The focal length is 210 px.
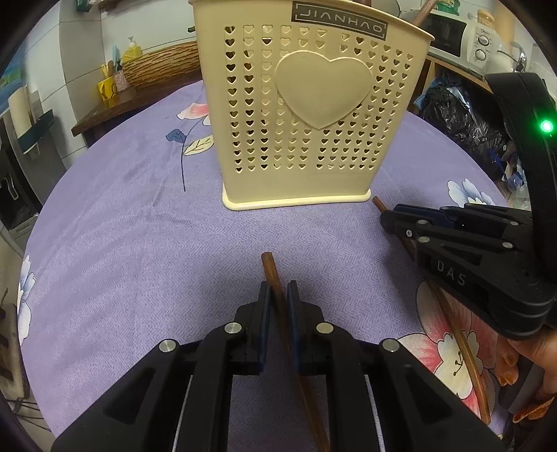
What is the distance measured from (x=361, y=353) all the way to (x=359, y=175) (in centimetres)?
13.6

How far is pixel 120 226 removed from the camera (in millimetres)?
152

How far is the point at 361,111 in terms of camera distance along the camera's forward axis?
11.1cm

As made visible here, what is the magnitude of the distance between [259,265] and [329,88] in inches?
4.66

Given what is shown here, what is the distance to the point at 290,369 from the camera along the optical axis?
0.100 m

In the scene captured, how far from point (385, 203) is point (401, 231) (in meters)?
0.056

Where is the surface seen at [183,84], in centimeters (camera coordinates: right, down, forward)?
(-29.8, -46.2, 49.5)

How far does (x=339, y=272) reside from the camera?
140mm

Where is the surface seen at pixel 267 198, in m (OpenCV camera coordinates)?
(-0.009, -0.028, 0.168)

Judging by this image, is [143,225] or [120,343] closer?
[120,343]

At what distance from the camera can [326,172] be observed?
153 millimetres

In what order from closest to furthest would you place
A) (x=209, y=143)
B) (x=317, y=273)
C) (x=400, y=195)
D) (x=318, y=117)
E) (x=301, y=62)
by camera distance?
1. (x=301, y=62)
2. (x=318, y=117)
3. (x=317, y=273)
4. (x=400, y=195)
5. (x=209, y=143)

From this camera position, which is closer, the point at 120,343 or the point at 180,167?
the point at 120,343

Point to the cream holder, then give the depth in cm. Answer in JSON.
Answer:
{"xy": [306, 104], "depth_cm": 10.5}

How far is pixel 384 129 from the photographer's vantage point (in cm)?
12.4

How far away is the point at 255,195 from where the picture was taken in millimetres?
164

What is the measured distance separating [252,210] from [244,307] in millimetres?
90

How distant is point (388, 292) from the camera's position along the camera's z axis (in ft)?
0.431
